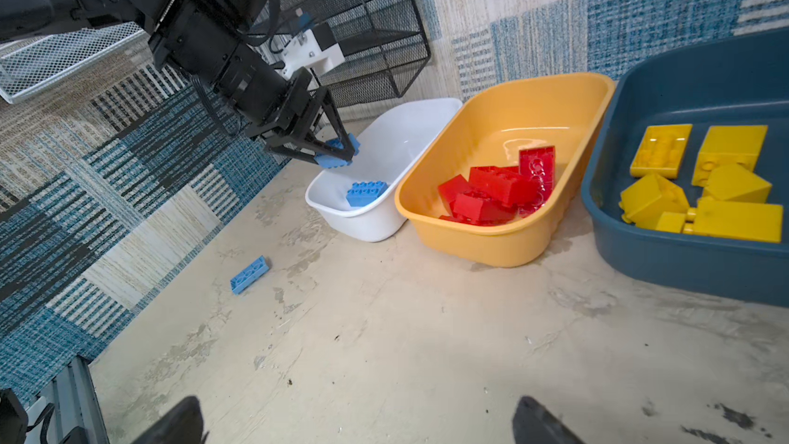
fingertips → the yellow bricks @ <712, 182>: 31.9 centimetres
